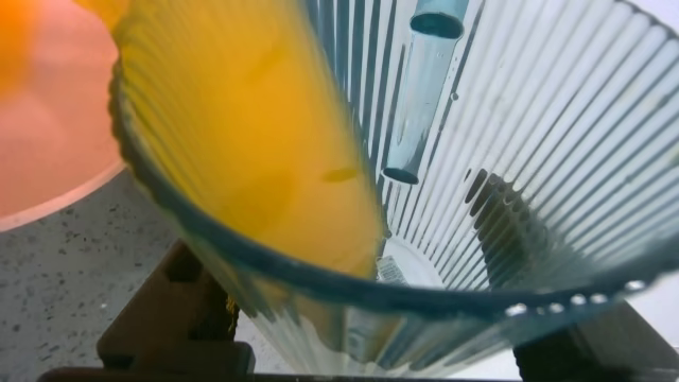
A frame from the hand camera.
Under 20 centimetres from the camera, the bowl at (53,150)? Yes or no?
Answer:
Yes
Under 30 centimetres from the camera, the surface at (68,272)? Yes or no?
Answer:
Yes
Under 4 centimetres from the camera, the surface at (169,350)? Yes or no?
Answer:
No
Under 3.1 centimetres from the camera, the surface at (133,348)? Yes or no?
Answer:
No
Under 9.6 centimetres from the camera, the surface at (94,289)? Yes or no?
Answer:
No
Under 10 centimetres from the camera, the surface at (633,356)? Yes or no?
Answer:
Yes
